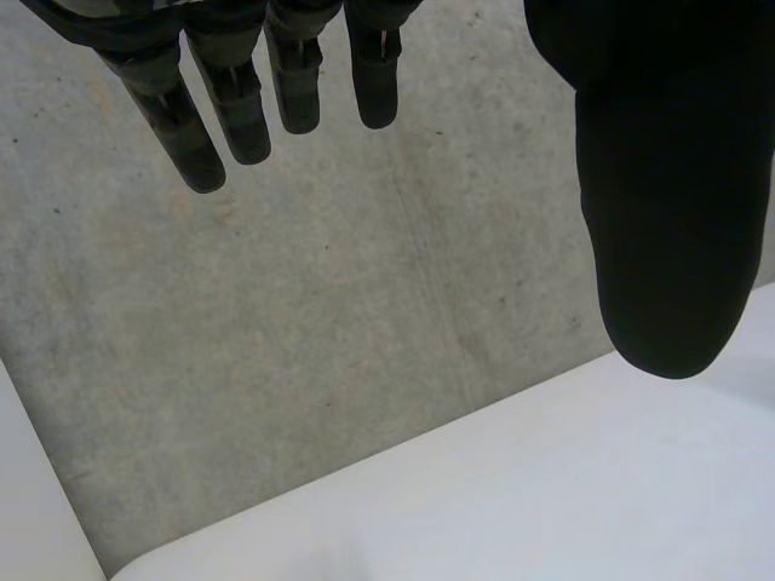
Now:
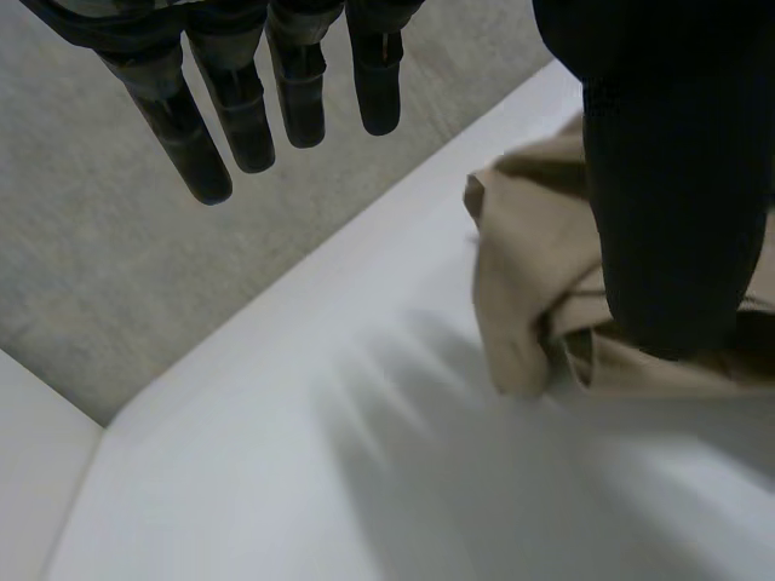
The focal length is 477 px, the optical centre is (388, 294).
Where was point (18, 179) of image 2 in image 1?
[136, 362]
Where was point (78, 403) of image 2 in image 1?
[95, 546]
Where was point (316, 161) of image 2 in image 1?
[359, 402]
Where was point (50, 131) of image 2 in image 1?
[173, 335]
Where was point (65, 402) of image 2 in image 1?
[87, 544]
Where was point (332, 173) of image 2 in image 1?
[368, 414]
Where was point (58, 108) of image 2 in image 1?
[186, 321]
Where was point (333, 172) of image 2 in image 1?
[369, 413]
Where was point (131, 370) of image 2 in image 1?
[149, 530]
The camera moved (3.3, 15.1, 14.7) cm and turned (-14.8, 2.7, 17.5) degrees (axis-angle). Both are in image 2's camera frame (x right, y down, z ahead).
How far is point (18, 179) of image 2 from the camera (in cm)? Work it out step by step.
In image 1: (136, 362)
Lens distortion: small
With the camera's turn undone = (136, 362) rotated by (14.8, -2.7, -17.5) degrees = (127, 317)
Disparity in y = 317 - 179 = 138 px
Pixels from centre = 317 - 294 = 23 px
Depth = (focal length * move down - pixels from centre * move ahead) / disparity = (477 * 15.1 - 23 * 14.7) / 138 = (7202.7 - 338.1) / 138 = 6864.6 / 138 = 49.7 cm
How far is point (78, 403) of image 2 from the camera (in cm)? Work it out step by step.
In image 1: (95, 546)
Lens distortion: small
With the camera's turn undone = (95, 546) rotated by (14.8, -2.7, -17.5) degrees = (164, 480)
Disparity in x = 164 - 78 = 86 px
Pixels from centre = 164 - 388 = -224 px
Depth = (focal length * move right - pixels from centre * move ahead) / disparity = (477 * 3.3 - (-224) * 14.7) / 86 = (1574.1 - (-3292.8)) / 86 = 4866.9 / 86 = 56.6 cm
